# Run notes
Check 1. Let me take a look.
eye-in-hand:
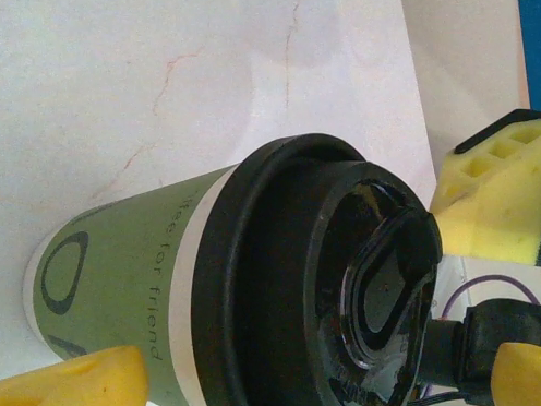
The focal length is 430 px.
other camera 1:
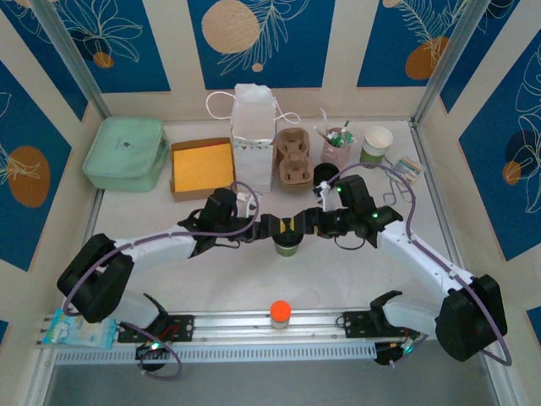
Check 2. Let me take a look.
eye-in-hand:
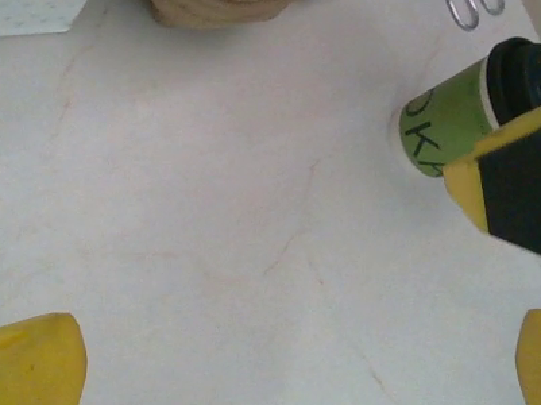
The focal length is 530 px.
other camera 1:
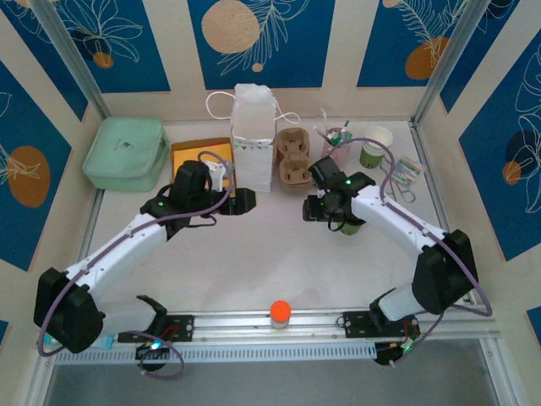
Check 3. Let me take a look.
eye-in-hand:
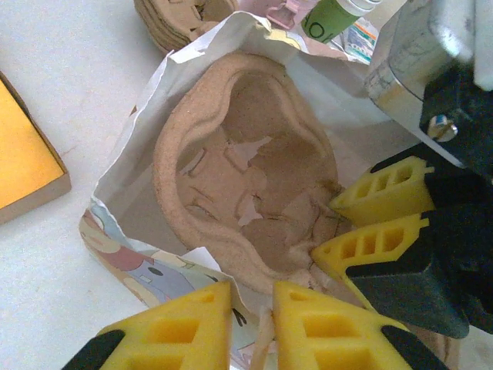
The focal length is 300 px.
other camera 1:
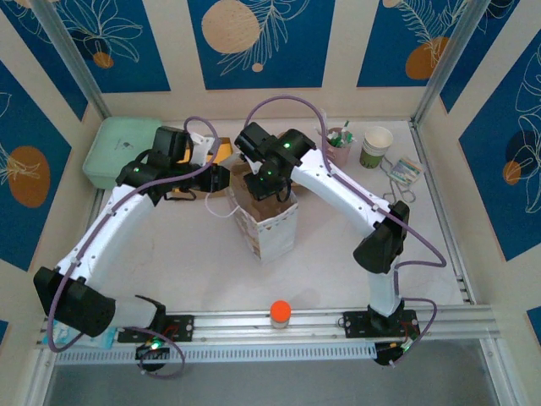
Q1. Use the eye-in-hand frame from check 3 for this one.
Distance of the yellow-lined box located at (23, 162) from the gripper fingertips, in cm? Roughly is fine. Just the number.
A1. 28

